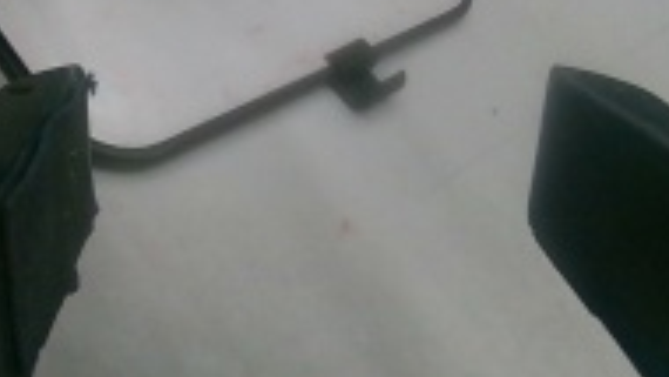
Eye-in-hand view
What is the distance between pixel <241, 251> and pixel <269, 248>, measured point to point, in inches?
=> 0.3 in
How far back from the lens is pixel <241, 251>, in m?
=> 0.172 m
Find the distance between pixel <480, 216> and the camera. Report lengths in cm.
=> 21.3 cm
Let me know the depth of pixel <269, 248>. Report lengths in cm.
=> 17.6 cm
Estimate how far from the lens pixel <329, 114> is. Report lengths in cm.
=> 20.6 cm
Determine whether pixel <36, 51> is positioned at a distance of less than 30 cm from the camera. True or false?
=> True
